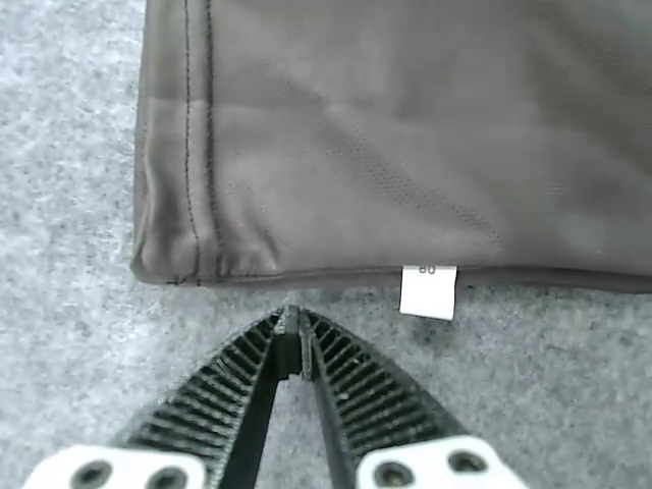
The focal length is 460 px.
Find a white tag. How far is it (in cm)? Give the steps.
Position in the image: (428, 293)
Endpoints: (401, 290), (455, 293)
Size in the image = sqrt((455 - 401)**2 + (293 - 290)**2) = 54 px
Actual size ~ 1.4 cm
Distance from the camera = focal length * actual size / size in the image = 460 * 1.4 / 54 = 11.9 cm
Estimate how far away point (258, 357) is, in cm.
10.9
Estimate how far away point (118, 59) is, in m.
0.15
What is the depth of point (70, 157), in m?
0.14
